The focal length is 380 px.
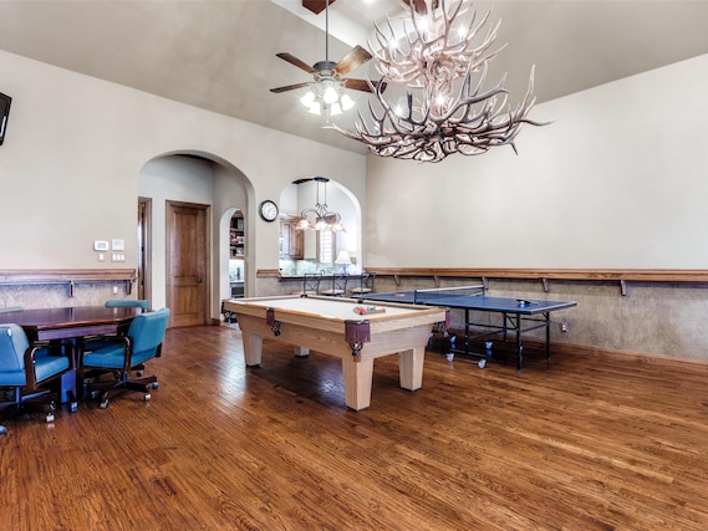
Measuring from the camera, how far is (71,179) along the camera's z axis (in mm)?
4406

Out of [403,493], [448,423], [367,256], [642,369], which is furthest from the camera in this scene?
[367,256]

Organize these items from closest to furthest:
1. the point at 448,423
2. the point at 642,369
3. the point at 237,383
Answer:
the point at 448,423 → the point at 237,383 → the point at 642,369

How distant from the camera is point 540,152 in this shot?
569 centimetres

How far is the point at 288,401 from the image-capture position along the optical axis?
11.0 feet

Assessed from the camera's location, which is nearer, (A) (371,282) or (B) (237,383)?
(B) (237,383)

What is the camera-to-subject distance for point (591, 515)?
1.88 m

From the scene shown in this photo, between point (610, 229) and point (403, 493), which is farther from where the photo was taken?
point (610, 229)

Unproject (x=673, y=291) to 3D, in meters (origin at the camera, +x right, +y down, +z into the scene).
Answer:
(3.85, 0.32, 4.72)

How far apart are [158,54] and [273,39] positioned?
1.45m

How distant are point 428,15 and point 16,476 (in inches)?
168

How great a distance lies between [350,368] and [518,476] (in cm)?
138

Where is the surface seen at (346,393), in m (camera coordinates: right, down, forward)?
(-0.07, 1.08, 3.18)

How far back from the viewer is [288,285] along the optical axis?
272 inches

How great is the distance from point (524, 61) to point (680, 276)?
3.32 m

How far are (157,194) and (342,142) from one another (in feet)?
11.9

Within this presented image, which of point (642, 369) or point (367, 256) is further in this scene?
point (367, 256)

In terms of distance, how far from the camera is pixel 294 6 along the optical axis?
4.72 metres

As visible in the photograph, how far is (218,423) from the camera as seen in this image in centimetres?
286

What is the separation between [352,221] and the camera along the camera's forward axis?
9271mm

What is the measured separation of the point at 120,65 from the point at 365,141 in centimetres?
330

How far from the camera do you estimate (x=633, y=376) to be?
4.25 meters

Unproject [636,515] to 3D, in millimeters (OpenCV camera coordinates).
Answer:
(1366, 1214, 1886)
